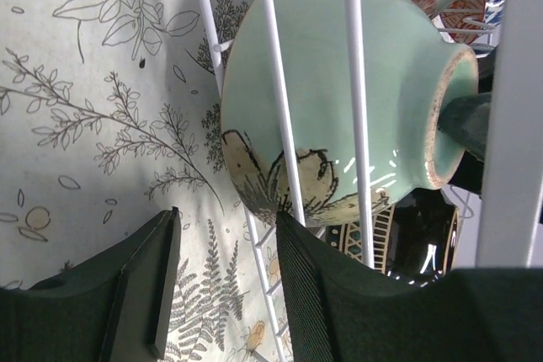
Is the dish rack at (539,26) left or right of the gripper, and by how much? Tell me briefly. Looks like 58 millimeters to the right.
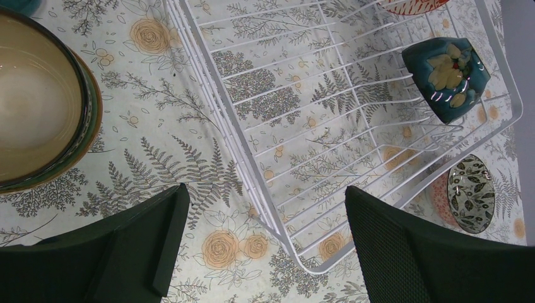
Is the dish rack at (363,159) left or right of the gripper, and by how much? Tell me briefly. Looks like 137 millimeters to the right.
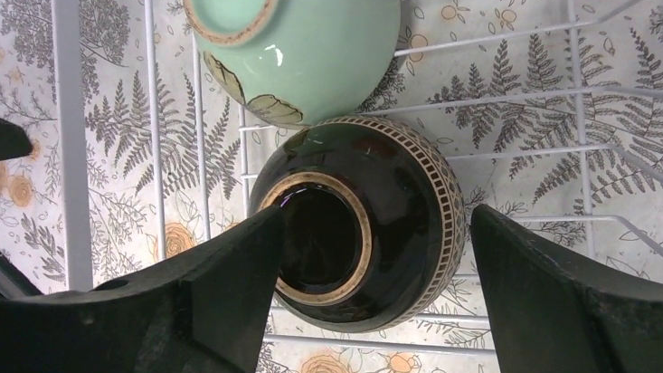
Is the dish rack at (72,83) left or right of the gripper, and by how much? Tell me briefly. Looks like 130 millimeters to the left.
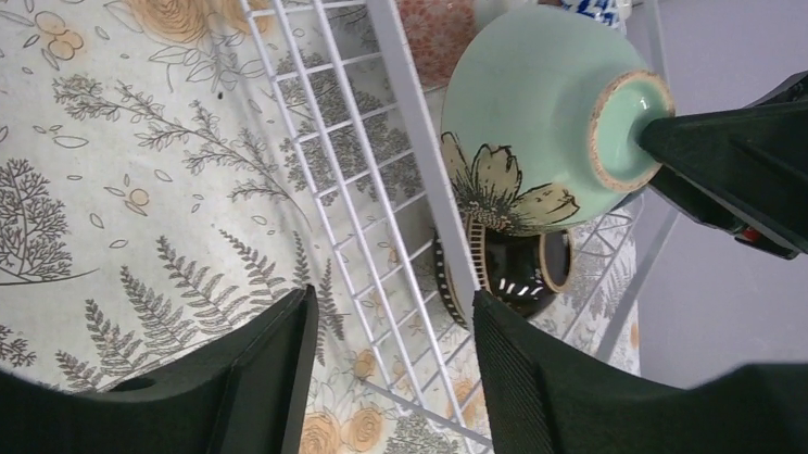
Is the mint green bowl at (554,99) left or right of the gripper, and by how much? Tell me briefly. Looks like 67 millimeters to the right.
